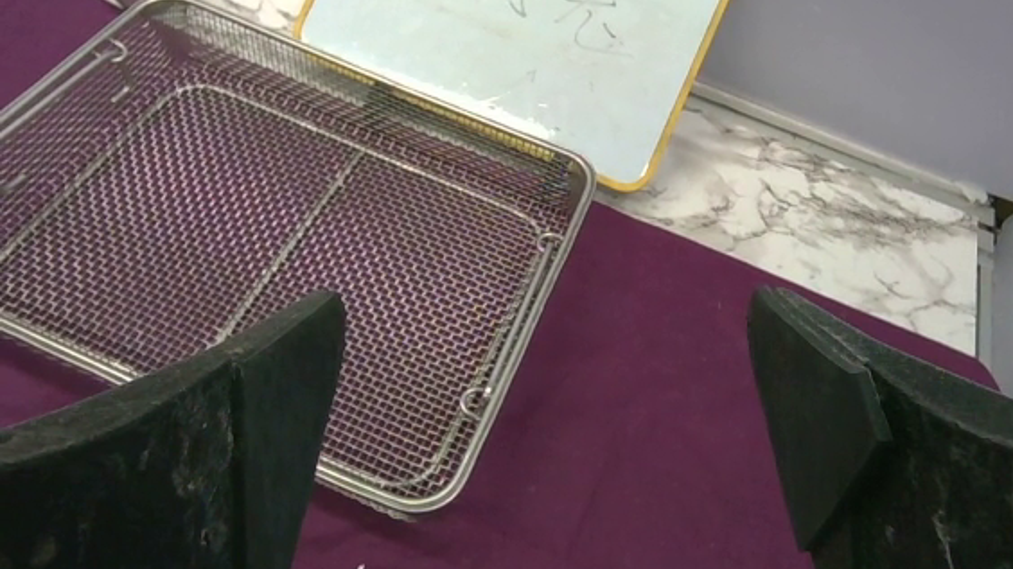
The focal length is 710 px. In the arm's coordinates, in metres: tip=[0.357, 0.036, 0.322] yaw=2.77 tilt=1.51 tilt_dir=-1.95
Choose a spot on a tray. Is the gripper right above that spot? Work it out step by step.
Tray: pixel (205, 171)
Going straight down, the gripper lands at: (470, 562)
Gap right in the picture ~ -0.205 m
Gap up in the picture ~ 0.248 m
Picture right, in the arm's axes = (cos(yaw), sin(yaw)) = (cos(2.77), sin(2.77)) = (-0.932, 0.363)
Picture up, in the arm's axes = (-sin(yaw), cos(yaw)) = (-0.363, -0.932)
Move = gap right * picture right + gap up * picture up = -0.205 * (-0.932, 0.363) + 0.248 * (-0.363, -0.932) = (0.101, -0.306) m
Goal = tip + move = (0.357, 0.036) + (0.101, -0.306) = (0.458, -0.270) m
Length of the move = sqrt(0.101**2 + (-0.306)**2) = 0.322 m
Lined up (within 0.02 m)? 0.322 >= 0.02, so no
